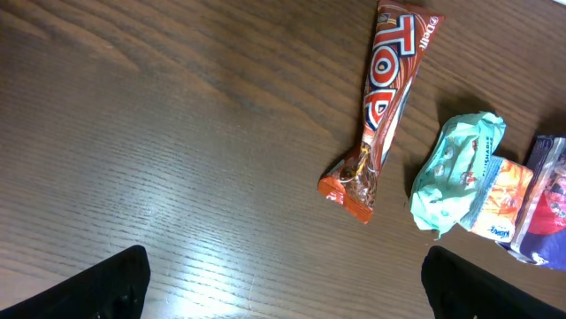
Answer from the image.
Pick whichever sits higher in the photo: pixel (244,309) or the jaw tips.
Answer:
The jaw tips
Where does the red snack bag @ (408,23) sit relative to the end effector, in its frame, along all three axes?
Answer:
Right by 9.0 centimeters, then up by 7.0 centimeters, then forward by 16.1 centimeters
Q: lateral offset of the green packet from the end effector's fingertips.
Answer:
Right by 13.5 centimeters
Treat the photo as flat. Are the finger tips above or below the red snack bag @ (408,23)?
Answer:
Below
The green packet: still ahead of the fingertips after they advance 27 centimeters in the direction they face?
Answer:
No
